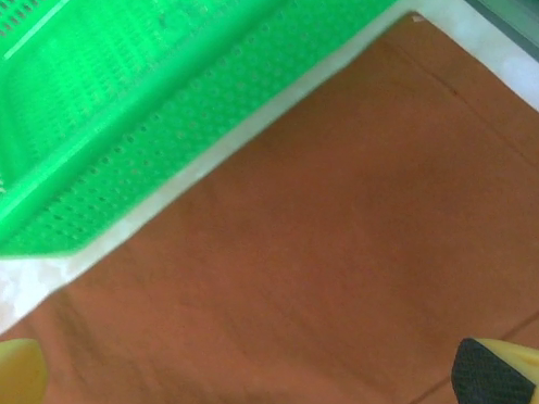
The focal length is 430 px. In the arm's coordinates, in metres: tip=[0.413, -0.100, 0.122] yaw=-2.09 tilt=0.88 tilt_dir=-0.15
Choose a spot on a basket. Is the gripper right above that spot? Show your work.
Basket: at (77, 64)
Spot straight below the gripper: (351, 358)
Offset right in the image ≈ -0.181 m
Offset up in the image ≈ 0.203 m
Image right, in the arm's axes = (cos(yaw), sin(yaw)) = (cos(-2.09), sin(-2.09)) = (-0.496, -0.868)
Image up, in the arm's axes = (-sin(yaw), cos(yaw)) = (0.868, -0.496)
Move = offset right × image right + offset up × image up = -0.181 × (-0.496, -0.868) + 0.203 × (0.868, -0.496) = (0.266, 0.056) m
Target = tip + move = (0.413, -0.100) + (0.266, 0.056) = (0.679, -0.044) m
Distance to move = √(0.266² + 0.056²) = 0.272 m
Lined up (within 0.02 m)? 0.272 ≥ 0.02, so no
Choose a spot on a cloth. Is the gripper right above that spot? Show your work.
Cloth: at (287, 313)
Spot straight below the gripper: (351, 358)
Offset right in the image ≈ -0.029 m
Offset up in the image ≈ 0.020 m
Image right, in the arm's axes = (cos(yaw), sin(yaw)) = (cos(-2.09), sin(-2.09)) = (-0.496, -0.868)
Image up, in the arm's axes = (-sin(yaw), cos(yaw)) = (0.868, -0.496)
Move = offset right × image right + offset up × image up = -0.029 × (-0.496, -0.868) + 0.020 × (0.868, -0.496) = (0.032, 0.015) m
Target = tip + move = (0.413, -0.100) + (0.032, 0.015) = (0.445, -0.085) m
Distance to move = √(0.032² + 0.015²) = 0.035 m
Lined up (within 0.02 m)? 0.035 ≥ 0.02, so no
